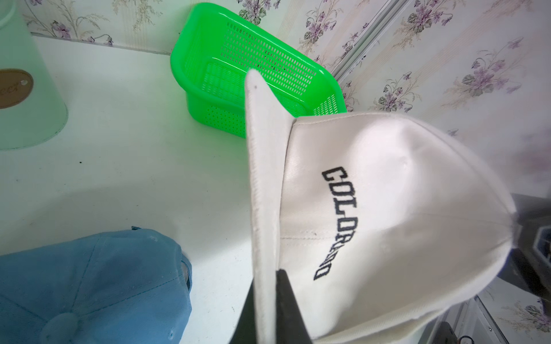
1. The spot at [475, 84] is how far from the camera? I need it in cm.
51.7 cm
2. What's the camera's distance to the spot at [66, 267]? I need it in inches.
5.4 in
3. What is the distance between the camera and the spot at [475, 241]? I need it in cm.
13.9 cm
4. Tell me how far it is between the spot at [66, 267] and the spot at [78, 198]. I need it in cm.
14.5 cm
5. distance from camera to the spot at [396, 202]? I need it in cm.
16.8 cm
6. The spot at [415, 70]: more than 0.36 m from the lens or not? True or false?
true
